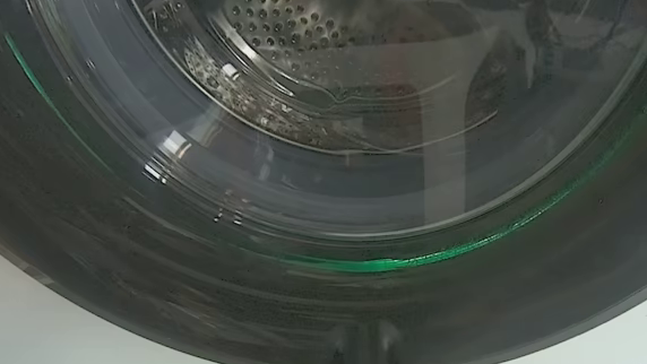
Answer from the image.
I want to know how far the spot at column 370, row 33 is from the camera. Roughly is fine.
around 31 cm
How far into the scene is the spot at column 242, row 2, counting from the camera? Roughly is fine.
around 32 cm
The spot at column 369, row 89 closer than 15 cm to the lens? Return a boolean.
false
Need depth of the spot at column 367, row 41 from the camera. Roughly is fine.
around 32 cm
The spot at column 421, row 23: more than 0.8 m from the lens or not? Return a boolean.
false
